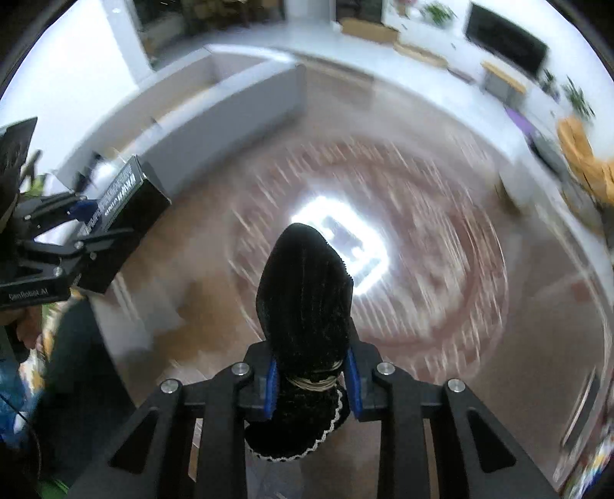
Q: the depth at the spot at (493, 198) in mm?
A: 305 mm, roughly.
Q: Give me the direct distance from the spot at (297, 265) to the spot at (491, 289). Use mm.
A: Roughly 299 mm in a straight line.
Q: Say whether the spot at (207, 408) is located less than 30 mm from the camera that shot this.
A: no
